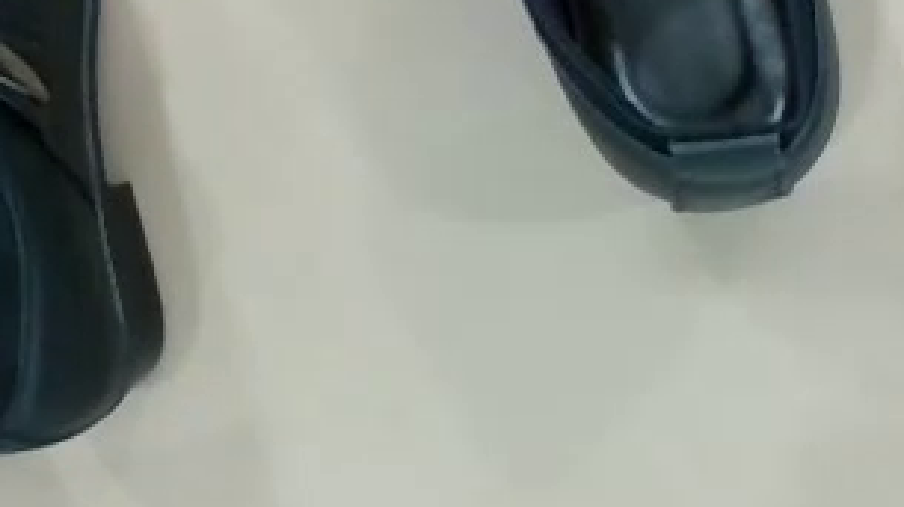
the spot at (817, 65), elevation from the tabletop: 8 centimeters
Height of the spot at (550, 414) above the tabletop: 0 centimeters
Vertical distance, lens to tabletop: 33 centimeters
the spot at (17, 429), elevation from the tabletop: 8 centimeters
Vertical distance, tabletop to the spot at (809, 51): 8 centimeters
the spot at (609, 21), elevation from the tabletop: 4 centimeters
